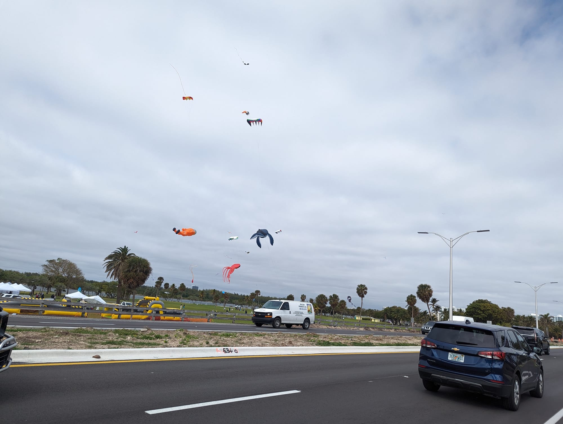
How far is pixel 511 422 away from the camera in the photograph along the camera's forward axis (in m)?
7.54

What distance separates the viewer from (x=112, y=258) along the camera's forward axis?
60.5 meters

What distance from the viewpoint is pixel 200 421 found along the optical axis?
18.9ft

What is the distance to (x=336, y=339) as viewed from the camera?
22.4 meters

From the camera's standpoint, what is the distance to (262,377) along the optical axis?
9.66 m

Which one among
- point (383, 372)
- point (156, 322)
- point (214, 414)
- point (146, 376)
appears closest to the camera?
point (214, 414)

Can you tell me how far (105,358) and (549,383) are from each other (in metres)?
14.7

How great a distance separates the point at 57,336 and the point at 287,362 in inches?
290

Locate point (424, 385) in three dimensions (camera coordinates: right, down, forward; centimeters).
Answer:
(357, 432, 973)

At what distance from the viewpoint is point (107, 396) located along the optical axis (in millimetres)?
6605

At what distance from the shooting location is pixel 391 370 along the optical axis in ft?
43.0

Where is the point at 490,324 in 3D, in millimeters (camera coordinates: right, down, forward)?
(5344, 2875, 9977)

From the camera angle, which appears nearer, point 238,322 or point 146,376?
point 146,376

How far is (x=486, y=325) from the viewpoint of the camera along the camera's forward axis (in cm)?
918

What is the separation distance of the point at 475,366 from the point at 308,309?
24.8m

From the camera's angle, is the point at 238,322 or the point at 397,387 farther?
the point at 238,322

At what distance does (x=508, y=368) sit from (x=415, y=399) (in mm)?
2059

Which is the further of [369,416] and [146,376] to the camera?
[146,376]

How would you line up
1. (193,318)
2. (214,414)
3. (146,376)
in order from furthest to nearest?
(193,318) → (146,376) → (214,414)

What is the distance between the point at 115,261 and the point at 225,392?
57.9 metres

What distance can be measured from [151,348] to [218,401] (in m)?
4.98

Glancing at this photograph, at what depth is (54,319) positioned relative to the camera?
22781mm

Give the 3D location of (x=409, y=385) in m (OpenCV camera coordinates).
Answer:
(3.40, 4.62, 10.40)
